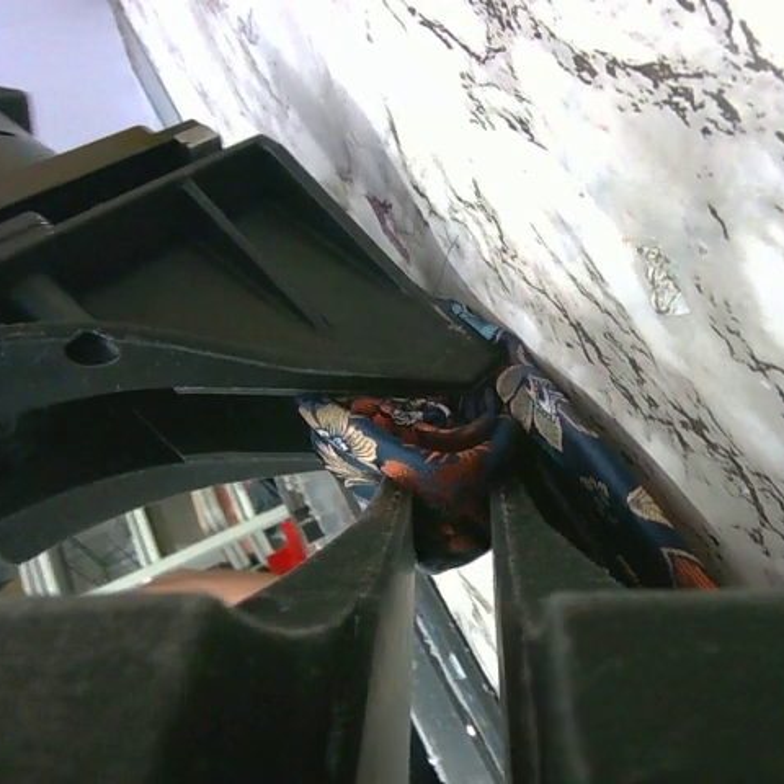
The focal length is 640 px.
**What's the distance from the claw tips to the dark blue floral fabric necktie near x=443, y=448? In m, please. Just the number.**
0.022

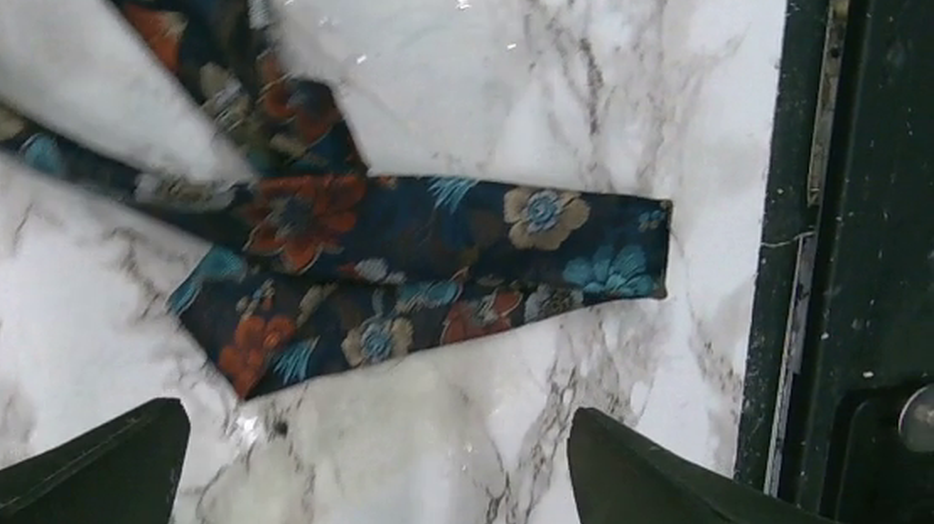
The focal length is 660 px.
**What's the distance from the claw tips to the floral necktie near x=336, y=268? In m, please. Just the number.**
0.066

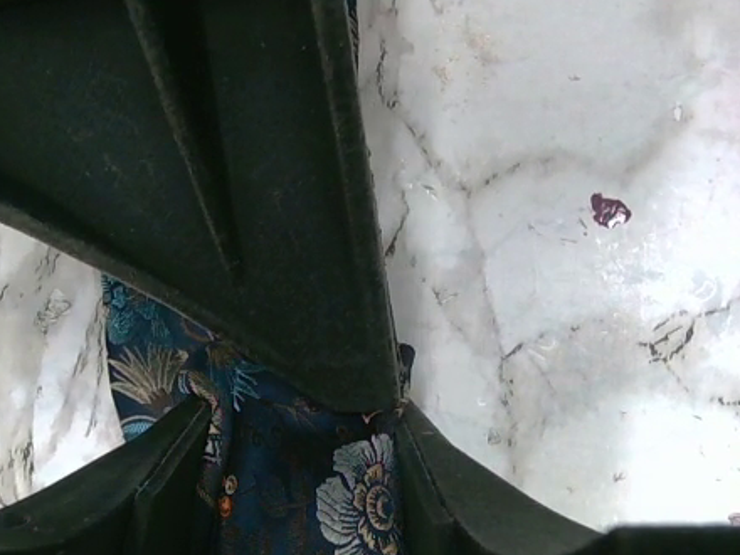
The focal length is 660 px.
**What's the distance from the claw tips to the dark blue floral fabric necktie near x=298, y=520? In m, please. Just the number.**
0.035

